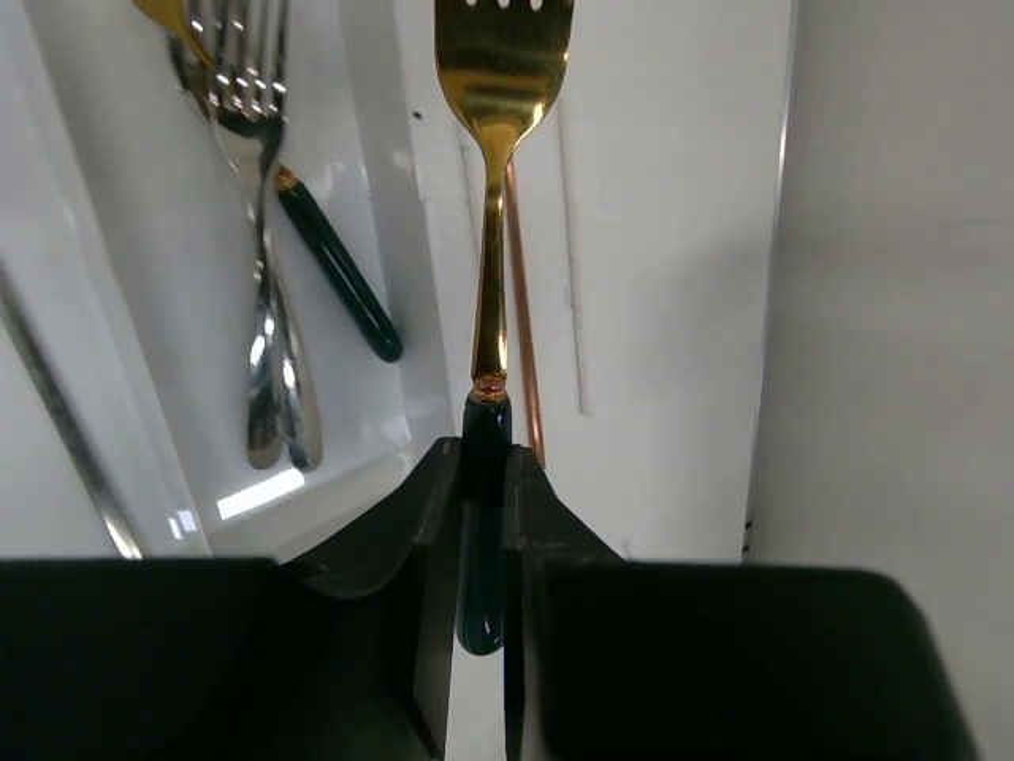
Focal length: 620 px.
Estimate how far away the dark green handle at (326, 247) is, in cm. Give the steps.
True size ≈ 8.0 cm
Opposite edges: (285, 181), (397, 359)
Size in the image = √((397 - 285)² + (359 - 181)²) = 210 px
Distance from the camera = focal length × true size / size in the image = 620 × 8.0 / 210 = 23.6 cm
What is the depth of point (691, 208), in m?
0.40
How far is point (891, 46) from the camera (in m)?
0.44
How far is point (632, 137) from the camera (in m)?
0.35
